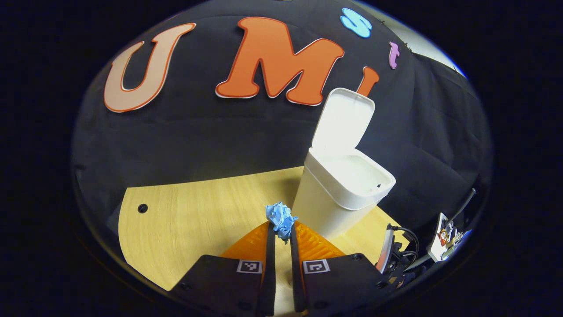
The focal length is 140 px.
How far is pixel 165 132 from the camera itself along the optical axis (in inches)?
10.95

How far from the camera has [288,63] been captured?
0.310 m

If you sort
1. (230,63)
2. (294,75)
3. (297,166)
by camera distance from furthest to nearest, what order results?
(297,166) → (294,75) → (230,63)

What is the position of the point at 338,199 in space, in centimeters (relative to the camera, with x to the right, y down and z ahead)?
(11.8, 9.1, 25.8)

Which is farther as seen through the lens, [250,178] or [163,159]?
[250,178]

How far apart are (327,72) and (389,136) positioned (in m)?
0.614

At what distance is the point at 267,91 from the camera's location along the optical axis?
358 millimetres

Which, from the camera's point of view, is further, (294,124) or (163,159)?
(294,124)

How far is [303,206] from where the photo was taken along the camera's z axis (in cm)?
40.0

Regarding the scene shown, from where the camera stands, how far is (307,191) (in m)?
0.370

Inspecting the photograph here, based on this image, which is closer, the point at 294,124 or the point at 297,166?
the point at 294,124

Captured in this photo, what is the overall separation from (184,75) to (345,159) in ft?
1.765

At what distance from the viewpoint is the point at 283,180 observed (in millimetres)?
630

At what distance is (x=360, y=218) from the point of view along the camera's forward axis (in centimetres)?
34.5

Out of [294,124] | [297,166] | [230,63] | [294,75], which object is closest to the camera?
[230,63]

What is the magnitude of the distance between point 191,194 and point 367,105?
0.701m

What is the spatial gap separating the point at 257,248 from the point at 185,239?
1.347ft

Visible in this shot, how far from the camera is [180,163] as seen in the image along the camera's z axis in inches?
14.22

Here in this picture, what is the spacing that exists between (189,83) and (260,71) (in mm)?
191

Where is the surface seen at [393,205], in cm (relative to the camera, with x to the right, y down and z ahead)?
(75.6, 34.9, 66.5)

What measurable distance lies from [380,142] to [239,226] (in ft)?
3.010

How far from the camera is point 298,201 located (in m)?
0.431

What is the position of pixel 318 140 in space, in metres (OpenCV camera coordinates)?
(0.100, -0.060, 0.358)
